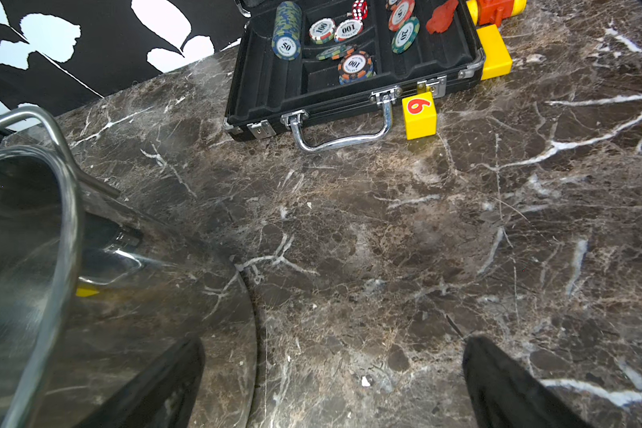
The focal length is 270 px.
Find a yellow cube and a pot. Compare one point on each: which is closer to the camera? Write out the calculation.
Yellow cube: pixel (418, 114), depth: about 24.5 cm
Pot: pixel (12, 239), depth: about 21.7 cm
Comparison: 21.7 < 24.5
Closer to the camera: pot
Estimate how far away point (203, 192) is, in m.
0.330
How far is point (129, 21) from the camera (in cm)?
45.1
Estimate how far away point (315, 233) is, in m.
0.262
